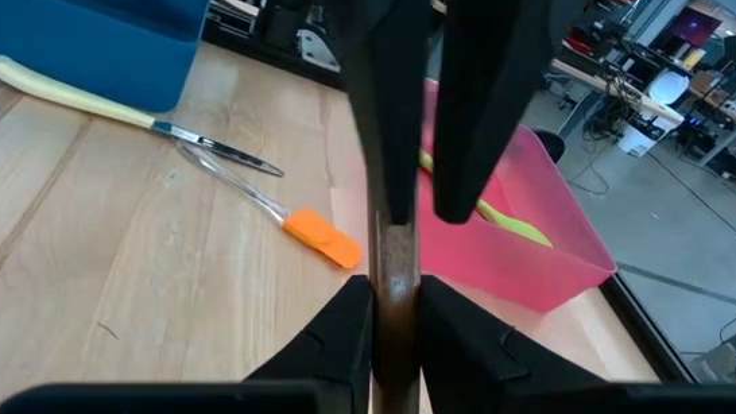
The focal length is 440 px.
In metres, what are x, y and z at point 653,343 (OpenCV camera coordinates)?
(0.259, 0.124, 0.403)

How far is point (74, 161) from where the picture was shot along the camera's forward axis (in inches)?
10.85

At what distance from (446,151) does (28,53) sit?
0.344 m

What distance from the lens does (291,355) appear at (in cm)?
6.4

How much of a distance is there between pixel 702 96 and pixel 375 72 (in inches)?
225.79

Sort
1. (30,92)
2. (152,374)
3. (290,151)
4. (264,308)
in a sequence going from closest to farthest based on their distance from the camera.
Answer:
(152,374)
(264,308)
(30,92)
(290,151)

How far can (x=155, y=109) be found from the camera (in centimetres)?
35.0

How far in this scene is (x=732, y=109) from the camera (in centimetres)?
462.1

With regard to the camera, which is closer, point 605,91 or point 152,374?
point 152,374

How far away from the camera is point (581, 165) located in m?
3.585

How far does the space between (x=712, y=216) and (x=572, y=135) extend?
2.320 metres

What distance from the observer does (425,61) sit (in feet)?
0.257

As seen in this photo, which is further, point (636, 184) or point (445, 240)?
point (636, 184)

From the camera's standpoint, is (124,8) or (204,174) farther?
(124,8)

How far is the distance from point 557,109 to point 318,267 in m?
4.051

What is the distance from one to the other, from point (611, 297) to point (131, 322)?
43.7 centimetres

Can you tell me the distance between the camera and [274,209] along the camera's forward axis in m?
0.329

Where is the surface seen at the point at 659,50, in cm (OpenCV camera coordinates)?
(262.0, -140.5, 405.6)

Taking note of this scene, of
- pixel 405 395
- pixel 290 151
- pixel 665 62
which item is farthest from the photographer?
pixel 665 62

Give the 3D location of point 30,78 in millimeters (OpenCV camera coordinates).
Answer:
(-237, -90, 295)

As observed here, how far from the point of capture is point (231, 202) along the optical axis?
1.027 feet

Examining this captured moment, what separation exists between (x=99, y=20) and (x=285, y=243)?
0.653 feet

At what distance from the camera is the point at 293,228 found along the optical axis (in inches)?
12.32
